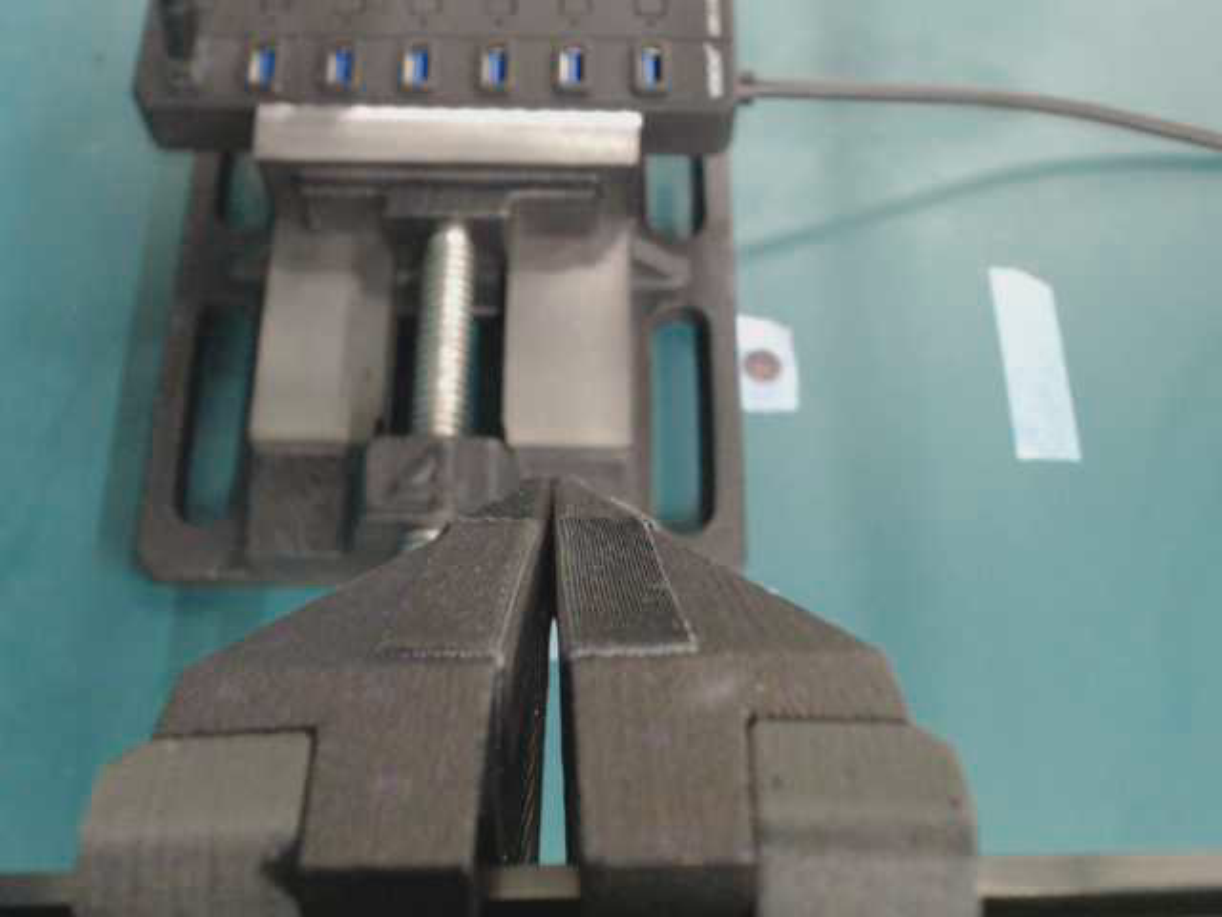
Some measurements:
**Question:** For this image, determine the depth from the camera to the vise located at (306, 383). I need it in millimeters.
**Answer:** 305 mm.

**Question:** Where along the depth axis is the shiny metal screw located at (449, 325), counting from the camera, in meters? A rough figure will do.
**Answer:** 0.30 m.

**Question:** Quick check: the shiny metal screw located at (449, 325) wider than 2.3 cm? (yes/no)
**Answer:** No.

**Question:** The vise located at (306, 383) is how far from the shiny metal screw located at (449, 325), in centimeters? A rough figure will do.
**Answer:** 4 cm.

